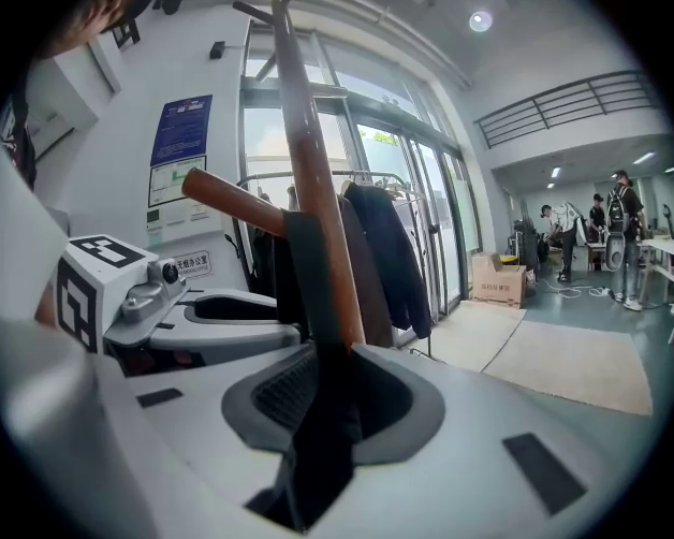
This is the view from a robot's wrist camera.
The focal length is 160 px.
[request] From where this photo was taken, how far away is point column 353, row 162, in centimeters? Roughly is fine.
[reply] 126
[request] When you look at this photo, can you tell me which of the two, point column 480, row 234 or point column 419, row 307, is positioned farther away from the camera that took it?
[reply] point column 480, row 234
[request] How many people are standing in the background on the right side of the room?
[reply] Three people
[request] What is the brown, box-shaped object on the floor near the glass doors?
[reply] A cardboard box
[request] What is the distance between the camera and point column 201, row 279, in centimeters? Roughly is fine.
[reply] 59
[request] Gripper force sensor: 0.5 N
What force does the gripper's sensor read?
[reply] 0.5 N
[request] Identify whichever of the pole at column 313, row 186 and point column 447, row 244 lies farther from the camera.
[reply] point column 447, row 244
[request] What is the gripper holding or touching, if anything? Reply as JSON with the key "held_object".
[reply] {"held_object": "brown wooden pole with pegs"}
